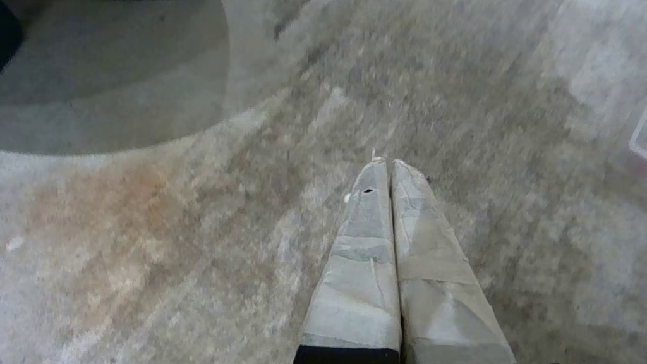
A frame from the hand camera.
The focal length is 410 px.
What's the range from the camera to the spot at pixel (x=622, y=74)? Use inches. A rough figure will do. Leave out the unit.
31
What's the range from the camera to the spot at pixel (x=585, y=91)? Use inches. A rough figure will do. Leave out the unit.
30
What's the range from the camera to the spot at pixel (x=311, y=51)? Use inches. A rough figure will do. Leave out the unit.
31
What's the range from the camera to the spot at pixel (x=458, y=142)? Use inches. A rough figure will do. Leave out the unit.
29
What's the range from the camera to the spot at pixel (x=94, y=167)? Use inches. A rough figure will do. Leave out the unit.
28
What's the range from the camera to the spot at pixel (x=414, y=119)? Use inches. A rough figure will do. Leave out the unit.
29
